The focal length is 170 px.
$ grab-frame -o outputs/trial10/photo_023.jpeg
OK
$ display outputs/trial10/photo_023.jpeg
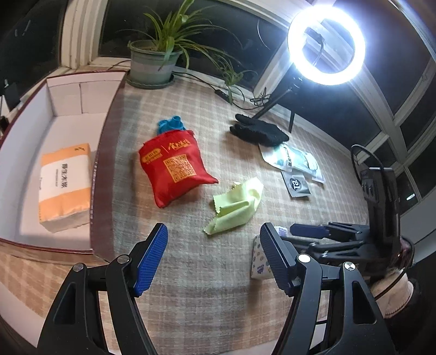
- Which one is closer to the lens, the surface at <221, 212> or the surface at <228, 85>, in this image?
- Looks like the surface at <221, 212>.
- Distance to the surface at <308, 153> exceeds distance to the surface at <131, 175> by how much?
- Around 25.7 cm deeper.
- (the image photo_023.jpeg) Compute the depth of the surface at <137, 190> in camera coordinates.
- I'd say 23.2 cm.
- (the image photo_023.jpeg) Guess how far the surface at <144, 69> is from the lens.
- About 33.5 cm.
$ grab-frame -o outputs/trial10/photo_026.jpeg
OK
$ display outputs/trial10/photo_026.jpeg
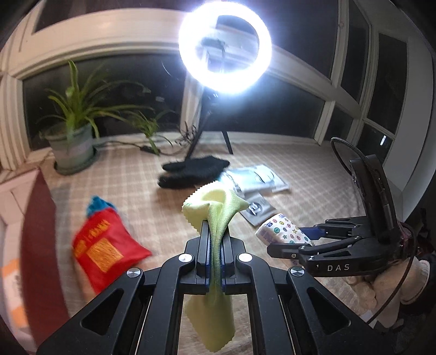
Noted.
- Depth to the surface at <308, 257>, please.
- I'd estimate 12.3 cm.
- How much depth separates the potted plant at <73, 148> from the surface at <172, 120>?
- Around 25.8 cm, I think.
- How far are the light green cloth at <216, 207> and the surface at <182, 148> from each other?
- Just about 46.1 cm.
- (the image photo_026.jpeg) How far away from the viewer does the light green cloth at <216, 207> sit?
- 11.6 cm, roughly.
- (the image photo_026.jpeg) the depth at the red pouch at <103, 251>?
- 16.4 cm.
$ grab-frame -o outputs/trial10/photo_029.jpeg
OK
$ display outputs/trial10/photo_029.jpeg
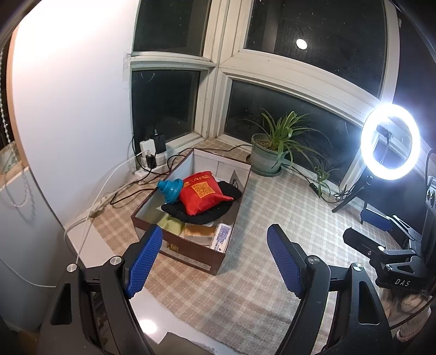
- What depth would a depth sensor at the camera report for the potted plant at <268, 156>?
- About 57.6 cm.
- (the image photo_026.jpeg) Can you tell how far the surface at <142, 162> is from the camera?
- It's about 43.4 cm away.
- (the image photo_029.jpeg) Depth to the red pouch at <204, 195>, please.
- 32.4 cm or so.
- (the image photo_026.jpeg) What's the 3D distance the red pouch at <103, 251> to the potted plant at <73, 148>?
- Around 30.6 cm.
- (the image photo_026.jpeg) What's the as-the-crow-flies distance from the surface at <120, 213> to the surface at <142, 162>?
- I'd say 19.6 cm.
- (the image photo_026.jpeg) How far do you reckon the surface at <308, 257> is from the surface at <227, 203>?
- They're about 9.2 cm apart.
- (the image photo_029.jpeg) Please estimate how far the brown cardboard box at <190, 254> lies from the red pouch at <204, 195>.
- I get 11.5 cm.
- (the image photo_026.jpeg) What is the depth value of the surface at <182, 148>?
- It's about 54.4 cm away.
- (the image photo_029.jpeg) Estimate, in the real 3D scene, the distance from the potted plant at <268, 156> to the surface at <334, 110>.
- Somewhere around 32.9 cm.
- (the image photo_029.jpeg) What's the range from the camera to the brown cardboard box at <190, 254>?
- Depth: 28.7 cm.
